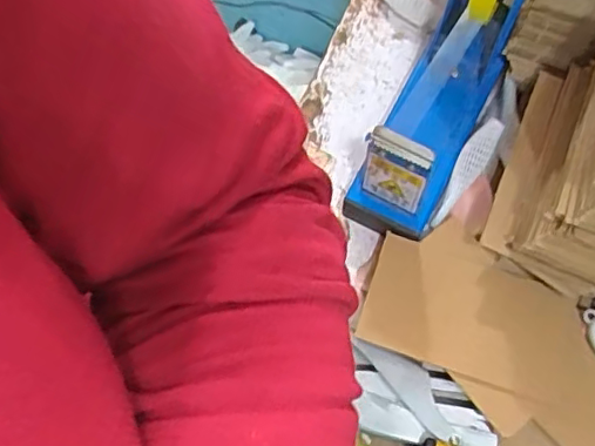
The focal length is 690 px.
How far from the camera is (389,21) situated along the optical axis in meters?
0.612

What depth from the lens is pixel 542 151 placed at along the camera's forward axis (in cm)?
45.3

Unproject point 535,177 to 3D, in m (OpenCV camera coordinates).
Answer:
(0.159, -0.030, 0.448)

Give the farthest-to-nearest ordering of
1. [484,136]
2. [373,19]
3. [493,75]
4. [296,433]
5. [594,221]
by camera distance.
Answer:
[373,19] → [493,75] → [484,136] → [594,221] → [296,433]

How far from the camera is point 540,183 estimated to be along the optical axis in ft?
1.439

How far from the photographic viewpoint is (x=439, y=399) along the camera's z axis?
18.07 inches

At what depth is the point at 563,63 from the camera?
499 mm

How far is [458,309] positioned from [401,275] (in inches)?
1.80

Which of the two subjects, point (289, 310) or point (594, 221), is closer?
point (289, 310)

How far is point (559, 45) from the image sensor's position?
1.596 feet

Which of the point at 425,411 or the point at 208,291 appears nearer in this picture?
the point at 208,291

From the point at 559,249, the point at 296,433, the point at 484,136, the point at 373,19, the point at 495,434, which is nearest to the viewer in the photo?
the point at 296,433

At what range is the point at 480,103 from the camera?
54.8 centimetres

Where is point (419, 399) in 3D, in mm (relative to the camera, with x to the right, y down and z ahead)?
(83, 120, 455)

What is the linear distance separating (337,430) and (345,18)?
1.527 feet

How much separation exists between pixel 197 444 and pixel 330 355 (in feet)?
0.163

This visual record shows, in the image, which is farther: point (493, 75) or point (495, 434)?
point (493, 75)

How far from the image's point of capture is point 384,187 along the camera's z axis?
47.3cm

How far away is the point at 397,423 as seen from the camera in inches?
17.57

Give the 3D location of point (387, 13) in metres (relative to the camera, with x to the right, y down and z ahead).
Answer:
(0.081, -0.186, 0.616)

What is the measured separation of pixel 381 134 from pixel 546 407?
0.696 ft

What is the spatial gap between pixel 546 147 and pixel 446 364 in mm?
160

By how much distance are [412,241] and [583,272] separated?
0.410 feet
